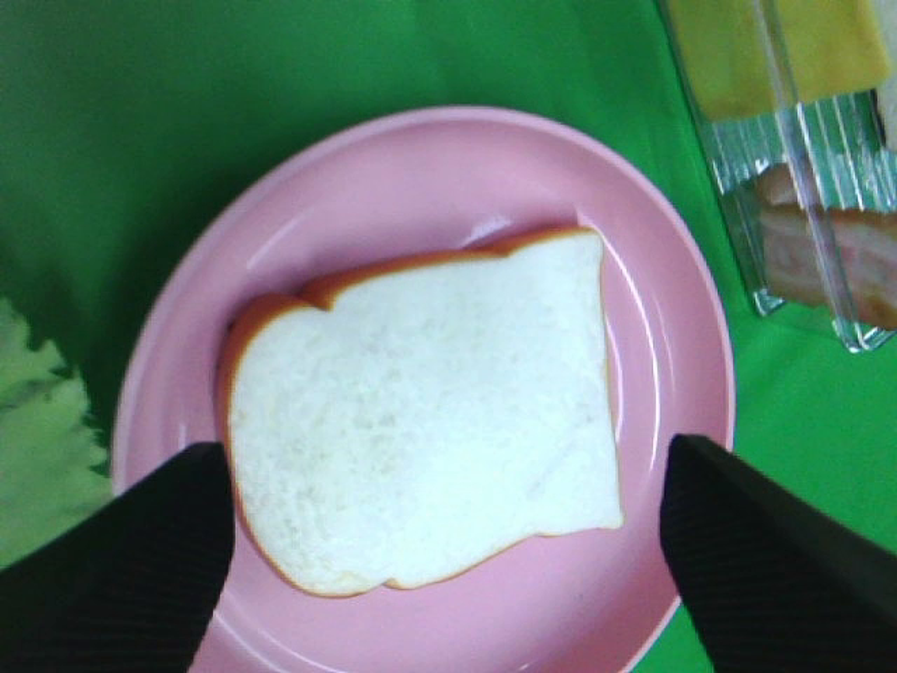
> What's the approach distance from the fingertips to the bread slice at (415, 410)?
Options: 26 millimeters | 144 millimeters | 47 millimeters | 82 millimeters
82 millimeters
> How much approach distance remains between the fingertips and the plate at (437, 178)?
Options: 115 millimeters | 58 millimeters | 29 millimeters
115 millimeters
